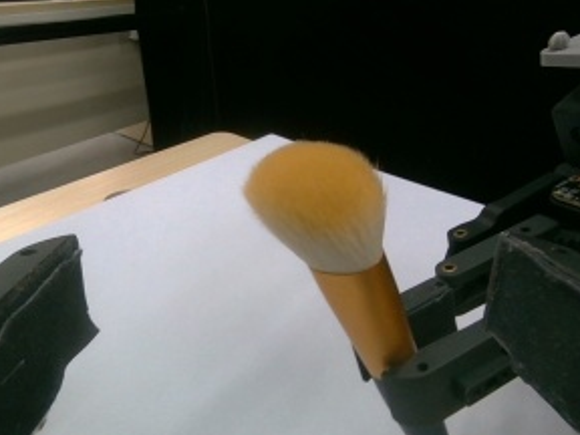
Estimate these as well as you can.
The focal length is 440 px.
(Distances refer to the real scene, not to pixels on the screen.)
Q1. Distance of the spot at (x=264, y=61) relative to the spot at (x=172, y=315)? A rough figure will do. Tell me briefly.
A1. About 111 cm apart.

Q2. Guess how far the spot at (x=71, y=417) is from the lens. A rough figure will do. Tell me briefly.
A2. About 24 cm.

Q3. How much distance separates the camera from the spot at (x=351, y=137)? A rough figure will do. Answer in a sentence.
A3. I'd say 120 cm.

